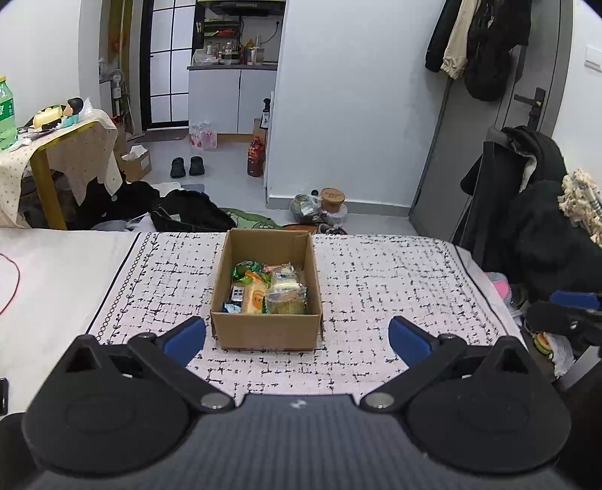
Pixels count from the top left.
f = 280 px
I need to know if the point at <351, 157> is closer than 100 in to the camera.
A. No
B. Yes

B

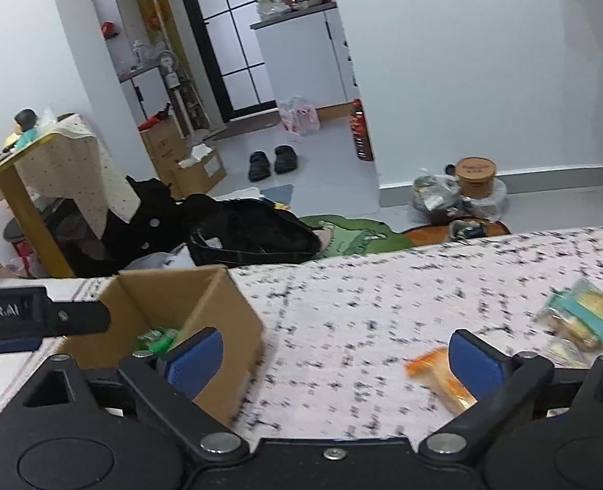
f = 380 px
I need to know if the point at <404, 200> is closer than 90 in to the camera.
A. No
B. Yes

B

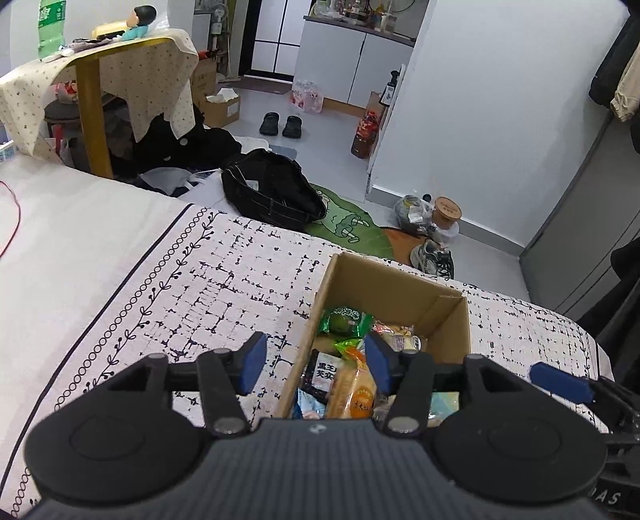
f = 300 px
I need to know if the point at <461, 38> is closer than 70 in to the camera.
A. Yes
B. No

A

